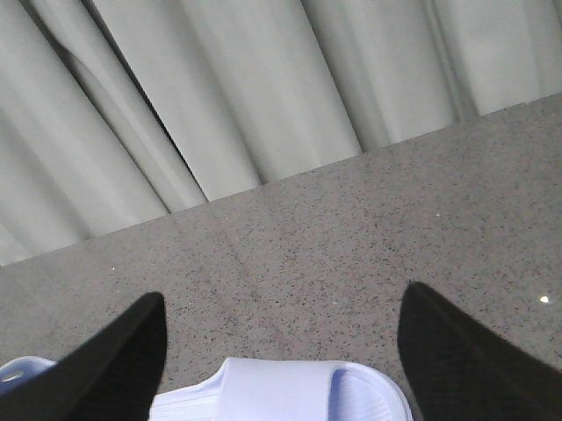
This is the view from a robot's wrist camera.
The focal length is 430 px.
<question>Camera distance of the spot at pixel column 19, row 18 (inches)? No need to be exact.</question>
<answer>23</answer>
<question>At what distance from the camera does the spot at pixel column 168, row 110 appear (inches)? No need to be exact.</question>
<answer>25</answer>
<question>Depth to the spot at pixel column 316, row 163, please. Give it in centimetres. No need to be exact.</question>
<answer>66</answer>
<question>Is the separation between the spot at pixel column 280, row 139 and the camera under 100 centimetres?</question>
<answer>Yes.</answer>
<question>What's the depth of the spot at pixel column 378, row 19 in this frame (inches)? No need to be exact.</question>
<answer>22</answer>
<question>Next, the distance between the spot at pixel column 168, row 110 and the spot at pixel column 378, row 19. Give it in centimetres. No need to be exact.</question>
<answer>32</answer>
